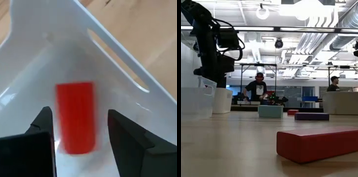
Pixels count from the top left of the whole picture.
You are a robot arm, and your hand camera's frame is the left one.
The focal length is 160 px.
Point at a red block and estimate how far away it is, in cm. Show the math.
Position in the image: (76, 118)
Edges: (73, 82), (79, 154)
Apparent span = √((79 - 73)² + (154 - 82)²) = 72 px
Actual span ≈ 6.7 cm
Distance = focal length · actual span / apparent span = 160 · 6.7 / 72 = 14.9 cm
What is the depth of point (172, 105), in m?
0.16
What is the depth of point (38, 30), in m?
0.17
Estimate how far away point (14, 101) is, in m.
0.17
